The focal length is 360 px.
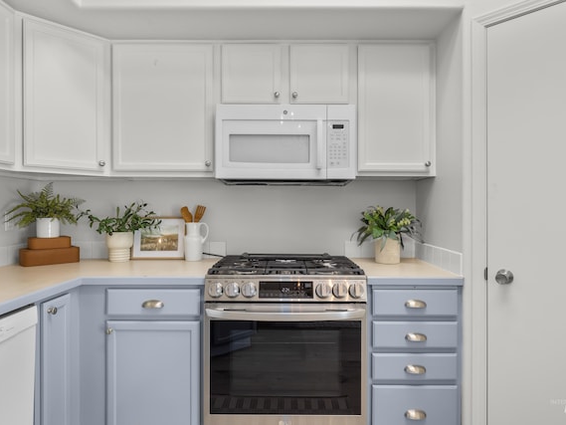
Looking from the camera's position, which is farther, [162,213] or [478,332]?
[162,213]

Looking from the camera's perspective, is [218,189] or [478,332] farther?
[218,189]

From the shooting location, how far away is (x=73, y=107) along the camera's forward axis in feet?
6.48

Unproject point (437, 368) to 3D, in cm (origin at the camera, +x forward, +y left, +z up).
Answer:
(174, -75, -76)

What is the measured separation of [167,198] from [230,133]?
2.31 ft

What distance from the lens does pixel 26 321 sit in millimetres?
1351

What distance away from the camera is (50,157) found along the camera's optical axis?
1898 mm

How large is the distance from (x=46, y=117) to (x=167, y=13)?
0.83m

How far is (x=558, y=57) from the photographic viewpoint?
1494 millimetres

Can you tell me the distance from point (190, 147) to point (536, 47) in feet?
5.77

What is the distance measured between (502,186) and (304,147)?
3.27ft

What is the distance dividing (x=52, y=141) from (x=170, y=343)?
4.01 ft

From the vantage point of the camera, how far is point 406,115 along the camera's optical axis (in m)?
2.10

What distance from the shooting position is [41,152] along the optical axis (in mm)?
1864

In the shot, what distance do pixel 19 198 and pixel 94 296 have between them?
944 mm

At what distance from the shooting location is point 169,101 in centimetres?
210

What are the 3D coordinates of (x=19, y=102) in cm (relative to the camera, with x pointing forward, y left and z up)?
(179, 131, 55)

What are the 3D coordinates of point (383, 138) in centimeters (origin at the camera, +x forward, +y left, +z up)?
(210, -59, 43)

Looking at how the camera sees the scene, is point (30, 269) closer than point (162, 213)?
Yes

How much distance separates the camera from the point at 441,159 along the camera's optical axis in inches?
79.8

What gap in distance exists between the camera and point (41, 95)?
1861 millimetres
